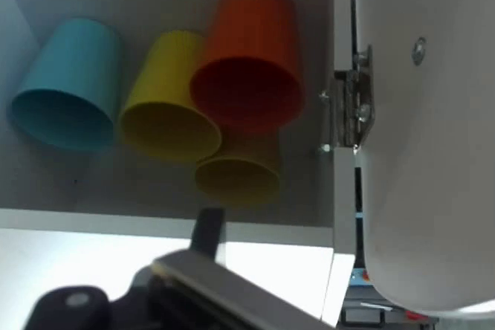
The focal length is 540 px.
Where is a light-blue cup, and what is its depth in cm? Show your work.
Location: (71, 69)
Endpoints: (58, 147), (77, 18)
Apparent span = √((77 − 58)² + (147 − 18)²) = 130 px
Real span ≈ 10.3 cm
Depth = focal length × real span ÷ apparent span = 540 × 10.3 ÷ 130 = 42.8 cm
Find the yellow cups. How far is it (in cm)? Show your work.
Location: (168, 76)
Endpoints: (154, 43), (176, 162)
Apparent span = √((176 − 154)² + (162 − 43)²) = 121 px
Real span ≈ 9.5 cm
Depth = focal length × real span ÷ apparent span = 540 × 9.5 ÷ 121 = 42.4 cm
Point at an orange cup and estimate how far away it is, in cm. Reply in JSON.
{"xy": [253, 23], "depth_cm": 35.9}
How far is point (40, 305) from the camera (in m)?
0.100
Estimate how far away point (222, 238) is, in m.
0.135
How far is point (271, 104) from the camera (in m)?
0.396
